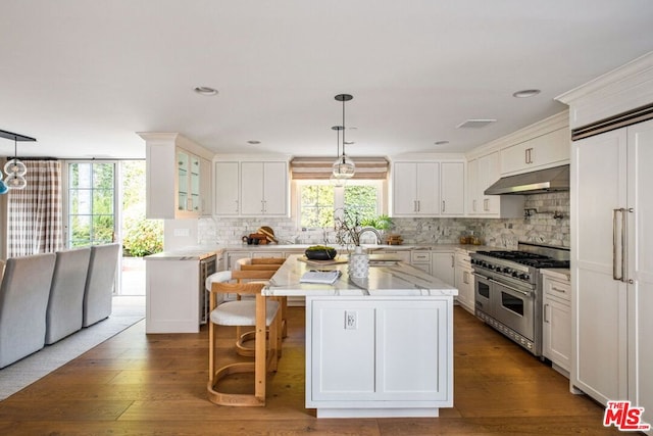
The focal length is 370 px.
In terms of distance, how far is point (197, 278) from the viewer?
427 cm

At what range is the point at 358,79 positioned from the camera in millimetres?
2613

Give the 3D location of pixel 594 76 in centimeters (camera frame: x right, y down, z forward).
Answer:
(184, -97, 250)

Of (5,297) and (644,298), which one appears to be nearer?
(644,298)

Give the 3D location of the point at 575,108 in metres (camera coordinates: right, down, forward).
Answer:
(1.90, -0.83, 2.78)

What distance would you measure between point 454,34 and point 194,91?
1.96m

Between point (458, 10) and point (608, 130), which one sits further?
point (608, 130)

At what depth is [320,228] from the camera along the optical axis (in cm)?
612

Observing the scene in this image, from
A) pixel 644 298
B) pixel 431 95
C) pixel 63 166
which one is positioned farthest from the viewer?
pixel 63 166

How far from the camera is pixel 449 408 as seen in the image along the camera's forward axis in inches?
101

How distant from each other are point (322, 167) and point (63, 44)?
4.03m

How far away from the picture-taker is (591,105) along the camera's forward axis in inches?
103

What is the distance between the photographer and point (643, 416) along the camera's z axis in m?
2.20

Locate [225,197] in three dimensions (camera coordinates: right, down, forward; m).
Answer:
(-1.55, -0.32, 5.65)

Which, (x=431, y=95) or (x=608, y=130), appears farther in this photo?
(x=431, y=95)

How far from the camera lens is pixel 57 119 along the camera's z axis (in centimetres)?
379

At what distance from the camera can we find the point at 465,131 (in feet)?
13.7

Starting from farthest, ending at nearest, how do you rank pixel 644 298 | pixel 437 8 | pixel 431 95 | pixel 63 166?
pixel 63 166, pixel 431 95, pixel 644 298, pixel 437 8

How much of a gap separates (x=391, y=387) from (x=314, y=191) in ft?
13.6

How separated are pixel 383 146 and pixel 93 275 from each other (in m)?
4.01

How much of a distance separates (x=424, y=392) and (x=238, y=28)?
246 centimetres

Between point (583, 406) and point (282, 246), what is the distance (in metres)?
3.90

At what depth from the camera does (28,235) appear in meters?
6.02
